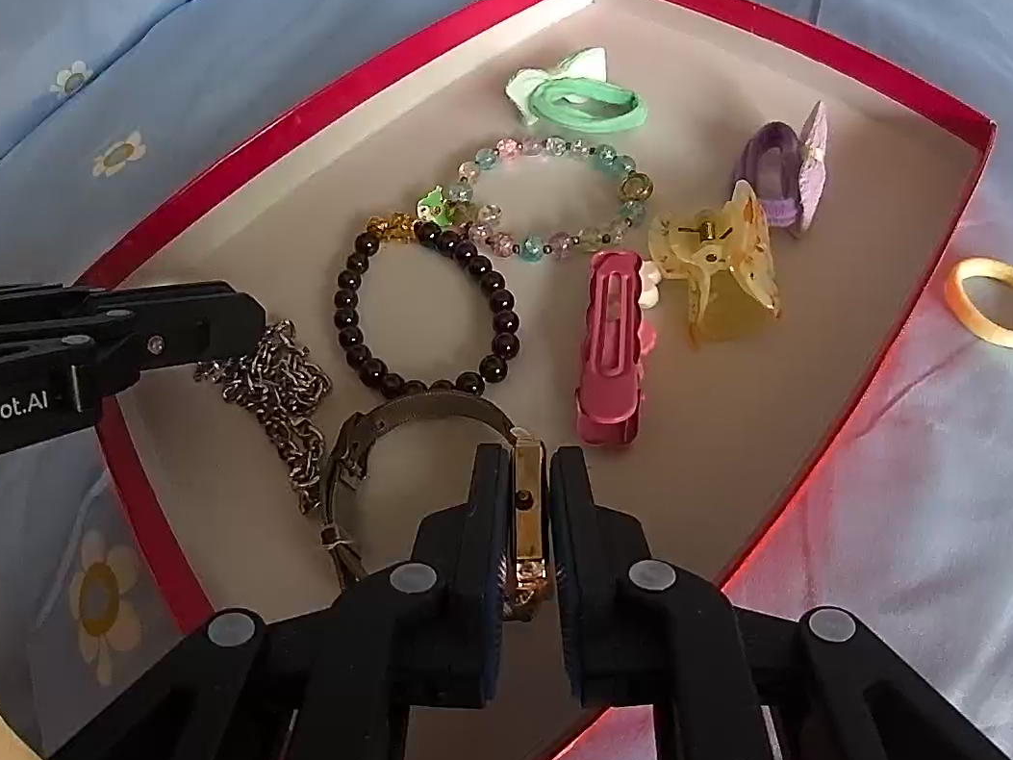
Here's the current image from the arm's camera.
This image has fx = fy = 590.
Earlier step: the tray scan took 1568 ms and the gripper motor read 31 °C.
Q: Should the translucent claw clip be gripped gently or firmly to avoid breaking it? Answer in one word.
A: Gently
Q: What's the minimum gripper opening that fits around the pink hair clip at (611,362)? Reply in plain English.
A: To fit around the pink hair clip at (611,362), the fingers should spread 0.7 in.
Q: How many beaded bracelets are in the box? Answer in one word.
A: Two
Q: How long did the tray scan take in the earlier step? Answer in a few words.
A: 1568 ms
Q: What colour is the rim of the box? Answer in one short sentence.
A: The rim of the box is red.
